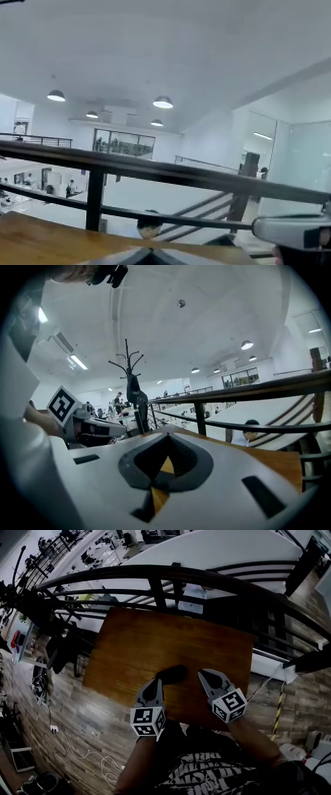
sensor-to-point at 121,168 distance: 1.8 ft.
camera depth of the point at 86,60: 13.3 ft.
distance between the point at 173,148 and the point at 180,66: 10.5 ft.
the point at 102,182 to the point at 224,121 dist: 11.9 ft.
